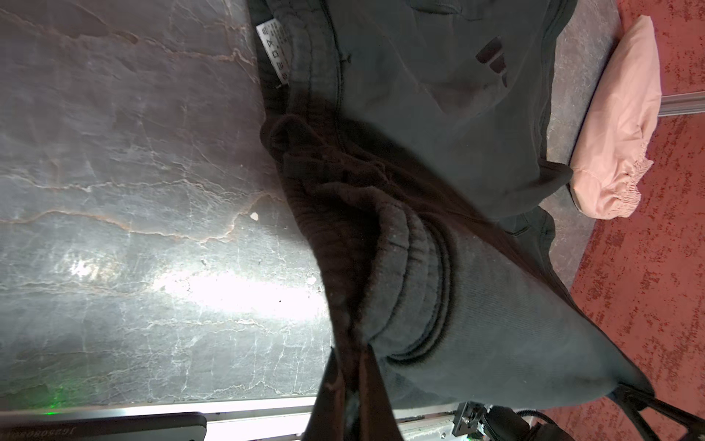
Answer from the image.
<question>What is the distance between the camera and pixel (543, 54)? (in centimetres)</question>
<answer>about 34.8 cm</answer>
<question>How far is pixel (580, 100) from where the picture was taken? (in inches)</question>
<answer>about 18.1 in</answer>
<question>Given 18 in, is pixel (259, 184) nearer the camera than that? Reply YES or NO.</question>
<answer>YES</answer>
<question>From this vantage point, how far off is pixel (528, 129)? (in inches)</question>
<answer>about 13.4 in</answer>
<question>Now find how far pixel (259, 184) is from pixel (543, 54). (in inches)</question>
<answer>about 16.6 in</answer>
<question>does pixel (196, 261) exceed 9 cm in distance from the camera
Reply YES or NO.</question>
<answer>YES</answer>
